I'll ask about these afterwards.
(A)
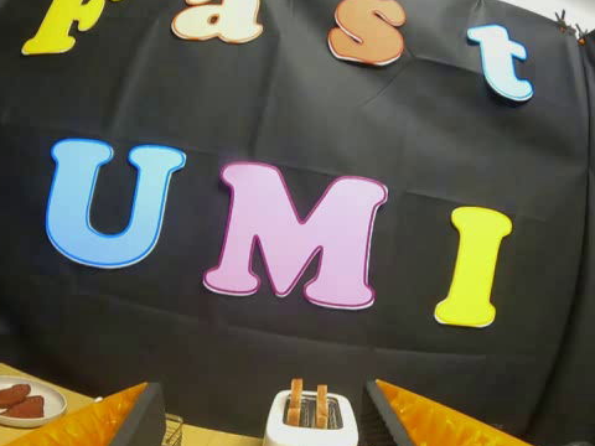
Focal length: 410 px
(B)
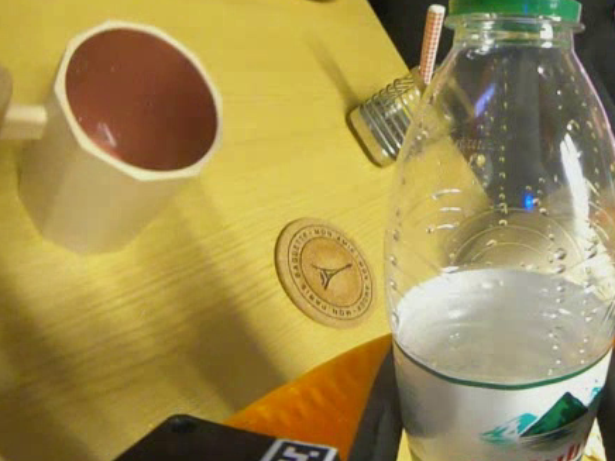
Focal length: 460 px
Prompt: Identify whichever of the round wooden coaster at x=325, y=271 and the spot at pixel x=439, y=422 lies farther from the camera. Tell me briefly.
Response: The round wooden coaster at x=325, y=271 is more distant.

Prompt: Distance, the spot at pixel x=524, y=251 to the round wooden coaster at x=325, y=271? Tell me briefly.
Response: Looks like 0.249m.

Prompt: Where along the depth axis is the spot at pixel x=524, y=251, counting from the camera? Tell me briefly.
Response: The spot at pixel x=524, y=251 sits about 0.088m away.

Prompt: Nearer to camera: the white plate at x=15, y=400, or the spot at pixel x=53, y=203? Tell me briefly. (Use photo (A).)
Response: The white plate at x=15, y=400 is nearer the lens.

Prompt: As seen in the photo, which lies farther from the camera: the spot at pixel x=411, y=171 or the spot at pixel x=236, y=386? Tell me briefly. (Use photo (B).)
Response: My answer is the spot at pixel x=236, y=386.

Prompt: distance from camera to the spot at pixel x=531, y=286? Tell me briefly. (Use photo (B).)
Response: Maybe 0.089m.

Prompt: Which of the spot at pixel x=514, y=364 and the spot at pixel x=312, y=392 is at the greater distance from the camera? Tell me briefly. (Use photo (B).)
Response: The spot at pixel x=312, y=392 is farther.

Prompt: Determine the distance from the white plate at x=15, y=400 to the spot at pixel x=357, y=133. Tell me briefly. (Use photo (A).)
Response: It comes to 0.937m.

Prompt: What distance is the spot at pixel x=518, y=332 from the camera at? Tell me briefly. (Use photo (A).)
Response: About 0.780m.

